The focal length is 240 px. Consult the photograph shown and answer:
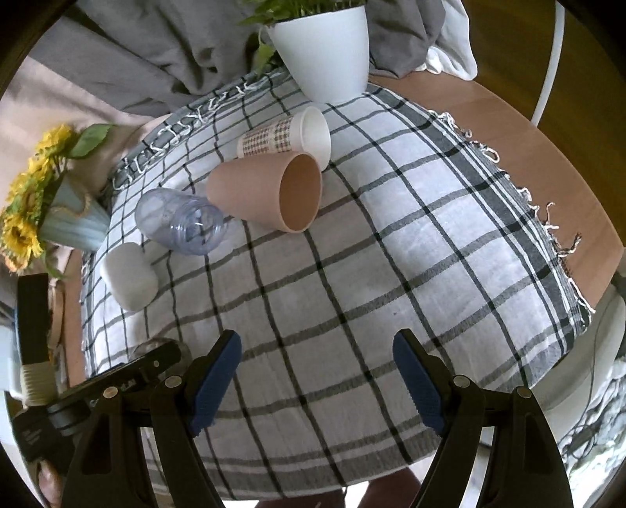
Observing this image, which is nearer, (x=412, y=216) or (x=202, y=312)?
(x=412, y=216)

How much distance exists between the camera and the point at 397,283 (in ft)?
0.633

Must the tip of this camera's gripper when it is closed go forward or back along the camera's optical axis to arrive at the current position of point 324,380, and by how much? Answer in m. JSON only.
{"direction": "forward", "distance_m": 0.051}

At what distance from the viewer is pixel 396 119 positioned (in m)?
0.259

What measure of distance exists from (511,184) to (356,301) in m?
0.216

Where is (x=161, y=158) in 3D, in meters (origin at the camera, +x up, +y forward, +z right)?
(0.225, 0.380, -0.317)

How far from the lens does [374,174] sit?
0.236 metres

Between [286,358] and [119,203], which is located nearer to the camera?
[286,358]

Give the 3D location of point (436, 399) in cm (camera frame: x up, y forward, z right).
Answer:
(-4.5, 6.6, 4.1)

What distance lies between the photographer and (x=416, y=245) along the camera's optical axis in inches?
7.86

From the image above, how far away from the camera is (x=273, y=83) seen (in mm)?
356

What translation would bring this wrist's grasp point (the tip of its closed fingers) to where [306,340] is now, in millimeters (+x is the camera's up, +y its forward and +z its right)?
(-24, 66, -10)

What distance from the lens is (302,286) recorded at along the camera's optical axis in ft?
0.699

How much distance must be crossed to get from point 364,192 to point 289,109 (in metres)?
0.217

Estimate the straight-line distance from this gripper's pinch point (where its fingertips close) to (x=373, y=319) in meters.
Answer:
0.074

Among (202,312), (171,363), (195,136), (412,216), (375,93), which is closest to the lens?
(171,363)

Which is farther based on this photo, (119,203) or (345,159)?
(119,203)

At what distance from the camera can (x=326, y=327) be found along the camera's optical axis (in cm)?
19.5

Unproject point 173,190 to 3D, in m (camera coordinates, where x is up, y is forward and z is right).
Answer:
(0.090, 0.231, -0.165)

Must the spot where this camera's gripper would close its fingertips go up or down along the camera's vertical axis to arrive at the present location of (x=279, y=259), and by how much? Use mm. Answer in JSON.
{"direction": "up", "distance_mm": 45}

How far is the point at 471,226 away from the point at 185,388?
9.52 inches

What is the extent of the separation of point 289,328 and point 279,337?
0.040 feet

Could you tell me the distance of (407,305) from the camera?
185 millimetres

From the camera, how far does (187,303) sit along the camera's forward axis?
239 mm

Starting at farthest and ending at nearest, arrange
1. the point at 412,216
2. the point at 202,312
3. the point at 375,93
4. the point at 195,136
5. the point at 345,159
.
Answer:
the point at 195,136
the point at 375,93
the point at 345,159
the point at 202,312
the point at 412,216

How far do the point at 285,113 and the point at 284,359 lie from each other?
0.342 metres

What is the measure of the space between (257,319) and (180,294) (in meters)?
0.108
